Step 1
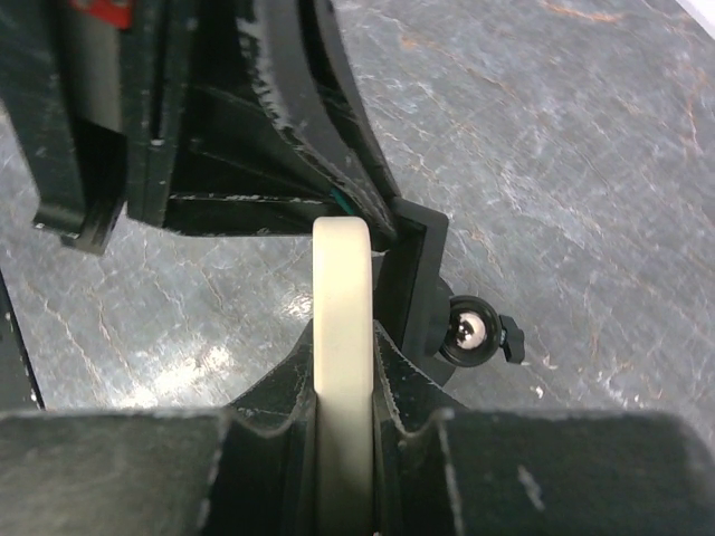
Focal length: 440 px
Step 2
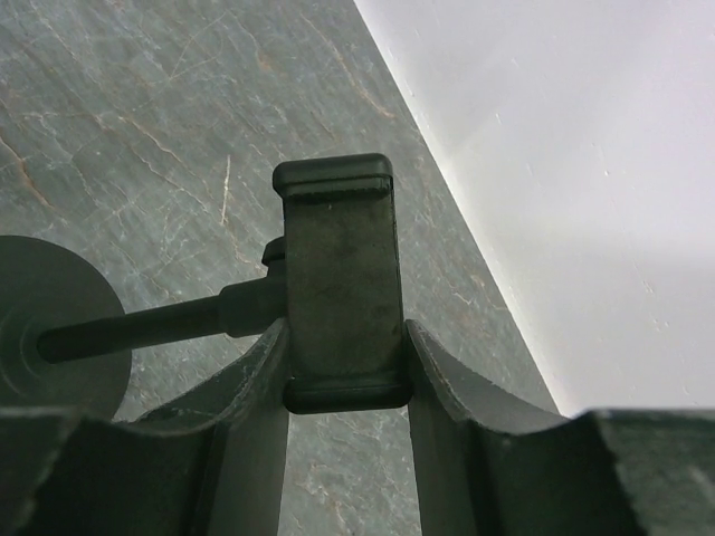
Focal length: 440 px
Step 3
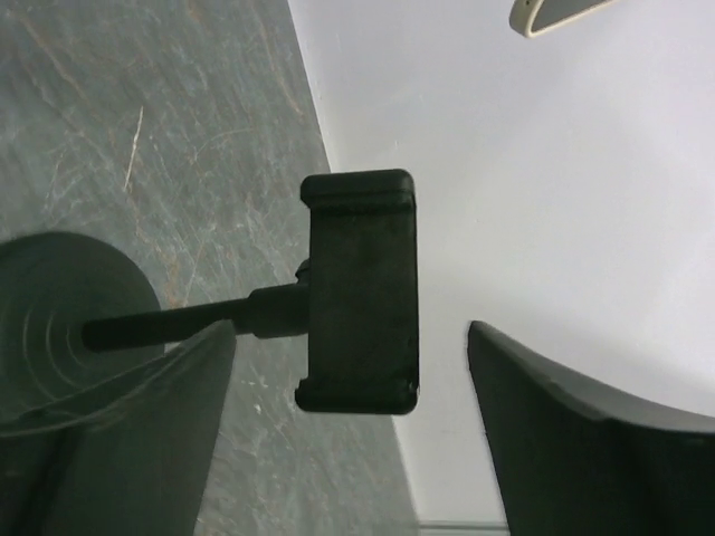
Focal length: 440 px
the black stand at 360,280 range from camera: 144 millimeters
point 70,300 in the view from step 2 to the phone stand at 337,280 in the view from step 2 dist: 161 millimeters
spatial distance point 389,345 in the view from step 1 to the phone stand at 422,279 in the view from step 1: 34 millimeters
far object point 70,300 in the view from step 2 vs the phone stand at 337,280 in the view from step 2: point 70,300 in the view from step 2
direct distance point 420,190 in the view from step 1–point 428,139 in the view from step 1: 54 millimeters
